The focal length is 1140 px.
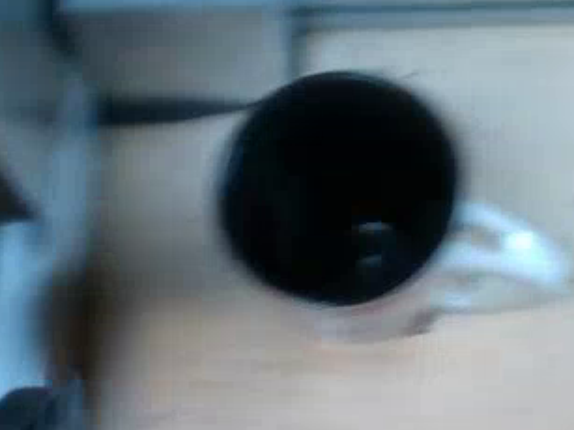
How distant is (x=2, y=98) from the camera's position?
0.400 meters

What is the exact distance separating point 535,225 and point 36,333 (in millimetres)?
202

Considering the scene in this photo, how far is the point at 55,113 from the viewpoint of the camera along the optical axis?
1.489 ft

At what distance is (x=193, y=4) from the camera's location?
0.428m

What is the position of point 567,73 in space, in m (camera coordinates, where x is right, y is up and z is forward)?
(0.123, 0.062, 0.493)

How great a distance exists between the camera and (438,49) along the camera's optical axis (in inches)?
19.82

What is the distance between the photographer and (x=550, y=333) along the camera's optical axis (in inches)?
17.69

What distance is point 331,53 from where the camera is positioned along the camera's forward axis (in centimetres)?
50.9

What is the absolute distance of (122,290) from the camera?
475 mm

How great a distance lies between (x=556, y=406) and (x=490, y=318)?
0.043m

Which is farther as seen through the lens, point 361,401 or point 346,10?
point 346,10

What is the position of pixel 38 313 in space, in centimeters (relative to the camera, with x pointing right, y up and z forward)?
(-9.2, -3.6, 43.2)

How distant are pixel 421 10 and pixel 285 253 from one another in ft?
0.463

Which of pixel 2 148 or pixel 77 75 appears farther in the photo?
pixel 77 75

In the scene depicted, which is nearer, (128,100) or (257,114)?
(257,114)

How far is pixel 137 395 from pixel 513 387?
14.8 cm

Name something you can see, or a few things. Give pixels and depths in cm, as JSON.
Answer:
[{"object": "mug", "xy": [343, 191], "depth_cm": 44.6}]

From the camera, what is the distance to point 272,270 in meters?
0.391
